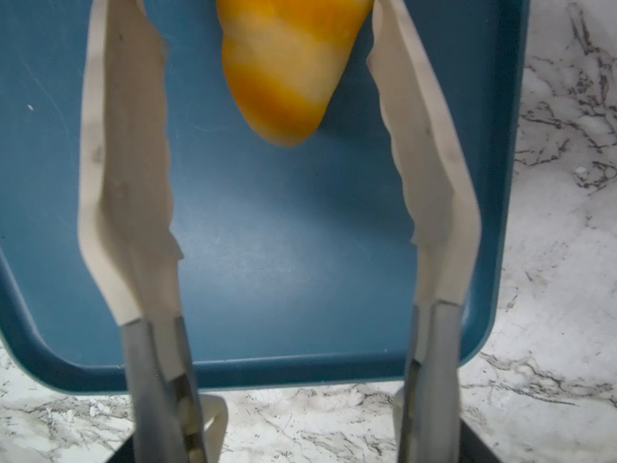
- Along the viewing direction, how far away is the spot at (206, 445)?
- It's 78 mm away.
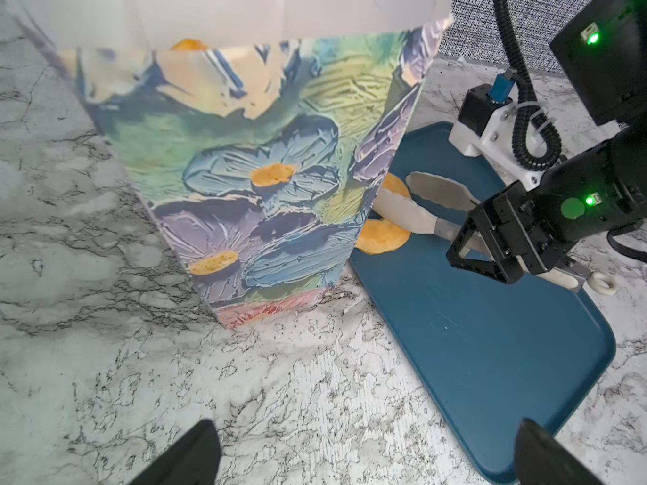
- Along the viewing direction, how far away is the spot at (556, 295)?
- It's 381 mm away.
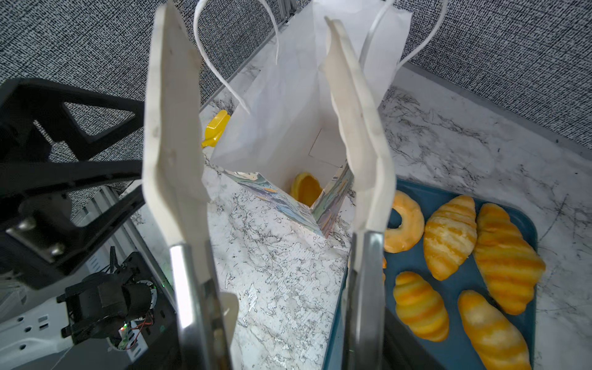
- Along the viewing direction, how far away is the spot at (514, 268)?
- It's 297 mm away.
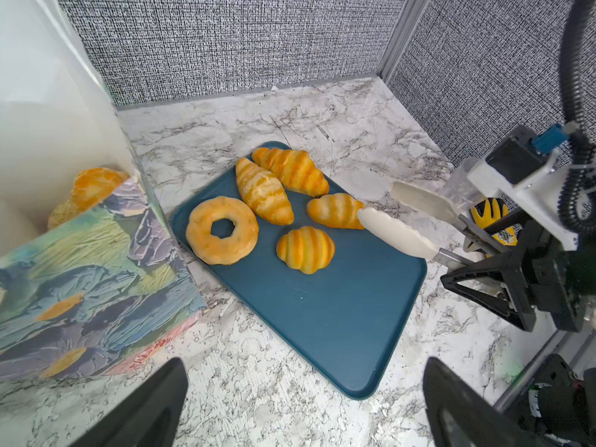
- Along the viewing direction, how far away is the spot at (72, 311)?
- It's 142 mm away.
